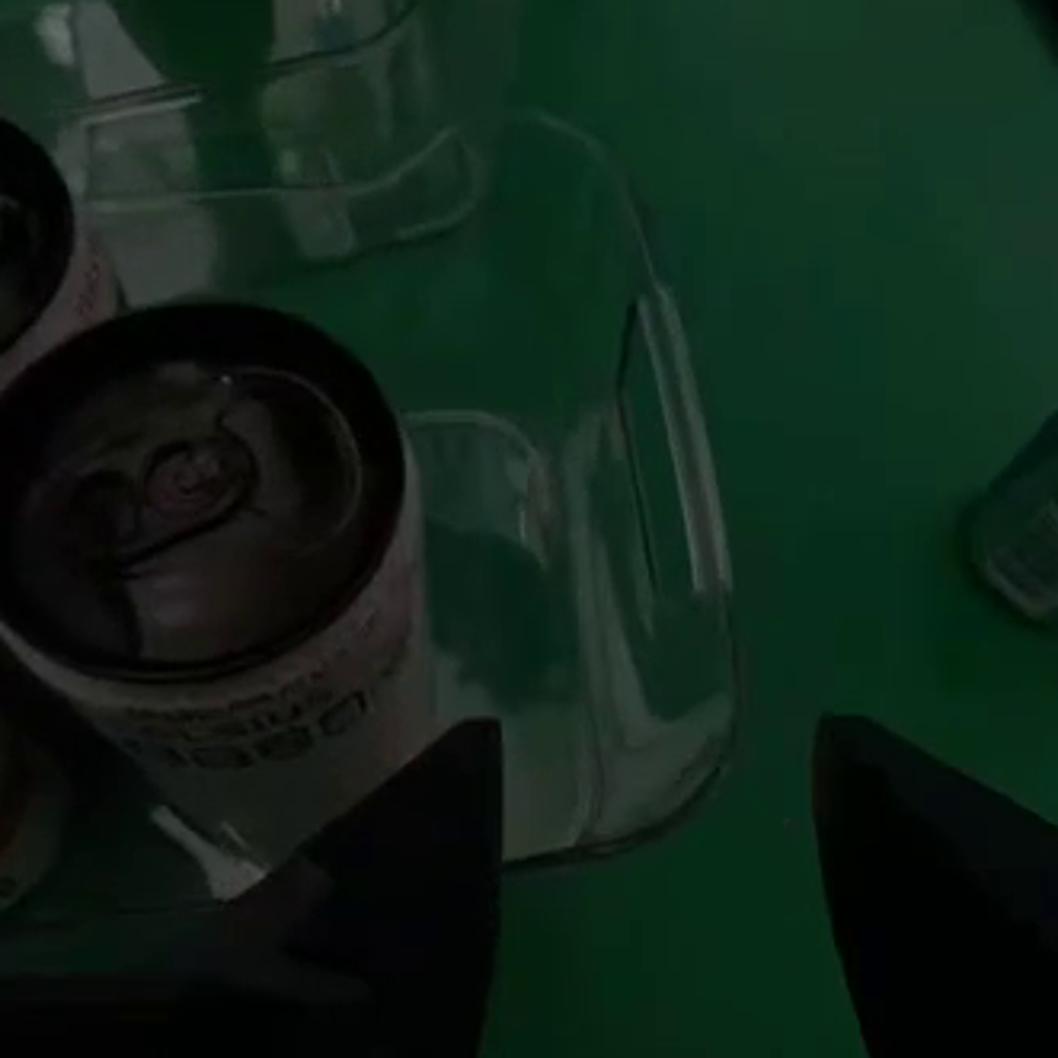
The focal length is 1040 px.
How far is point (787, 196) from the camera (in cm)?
37.5
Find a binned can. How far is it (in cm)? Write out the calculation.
Pixel: (190, 468)
Edges: (62, 691), (398, 422)
Apparent span = √((398 − 62)² + (691 − 422)²) = 430 px
Physical span ≈ 5.2 cm
Distance from the camera = focal length × physical span ÷ apparent span = 1040 × 5.2 ÷ 430 = 12.6 cm
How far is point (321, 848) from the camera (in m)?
0.074
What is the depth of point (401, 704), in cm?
15.4
